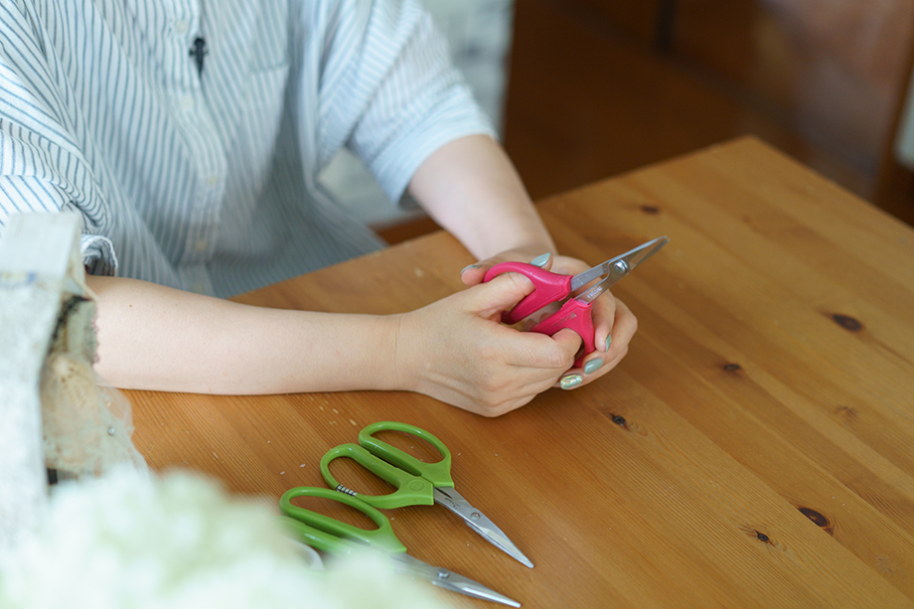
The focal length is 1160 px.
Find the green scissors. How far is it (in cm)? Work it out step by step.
Pixel: (375, 538)
Endpoints: (279, 501), (518, 606)
Apparent size = sqrt((518 - 279)**2 + (606 - 501)**2) = 261 px
Actual size ~ 15.9 cm
Distance from the camera = focal length * actual size / apparent size = 1160 * 15.9 / 261 = 70.7 cm
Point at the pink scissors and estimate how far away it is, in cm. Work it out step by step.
Pixel: (566, 288)
Endpoints: (503, 316), (668, 240)
Apparent size = sqrt((668 - 503)**2 + (316 - 240)**2) = 182 px
Actual size ~ 12.9 cm
Distance from the camera = focal length * actual size / apparent size = 1160 * 12.9 / 182 = 82.2 cm
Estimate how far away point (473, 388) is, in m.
0.804
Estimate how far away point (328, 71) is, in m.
1.071
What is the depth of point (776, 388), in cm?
84.4
